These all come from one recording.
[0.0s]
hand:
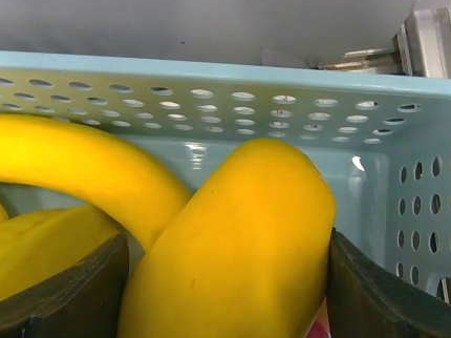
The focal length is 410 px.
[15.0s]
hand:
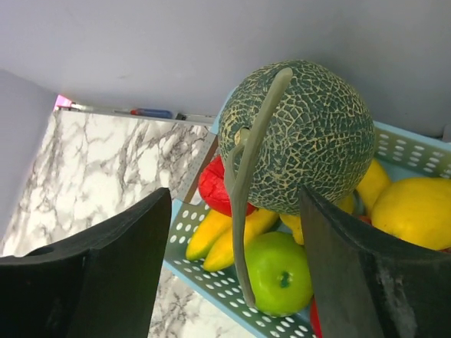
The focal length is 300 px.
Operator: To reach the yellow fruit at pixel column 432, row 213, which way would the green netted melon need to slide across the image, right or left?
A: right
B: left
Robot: A
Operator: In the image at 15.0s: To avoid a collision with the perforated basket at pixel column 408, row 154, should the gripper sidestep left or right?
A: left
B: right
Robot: A
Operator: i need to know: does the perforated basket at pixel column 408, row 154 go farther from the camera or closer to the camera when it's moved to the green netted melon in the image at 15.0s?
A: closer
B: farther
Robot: A
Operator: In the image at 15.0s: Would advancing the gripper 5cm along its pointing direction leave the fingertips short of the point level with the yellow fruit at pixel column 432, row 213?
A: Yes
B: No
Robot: B
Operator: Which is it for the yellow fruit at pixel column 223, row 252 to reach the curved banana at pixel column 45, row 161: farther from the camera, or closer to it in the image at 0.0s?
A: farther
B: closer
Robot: A
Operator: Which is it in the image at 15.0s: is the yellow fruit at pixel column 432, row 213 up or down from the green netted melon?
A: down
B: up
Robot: A
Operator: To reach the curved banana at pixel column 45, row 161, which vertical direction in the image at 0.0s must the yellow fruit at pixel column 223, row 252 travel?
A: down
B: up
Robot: B
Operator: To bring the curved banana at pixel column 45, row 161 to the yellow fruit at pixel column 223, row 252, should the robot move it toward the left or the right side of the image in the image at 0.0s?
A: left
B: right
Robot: B
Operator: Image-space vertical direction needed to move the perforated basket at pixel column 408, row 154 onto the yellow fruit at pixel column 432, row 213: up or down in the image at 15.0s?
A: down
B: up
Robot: A
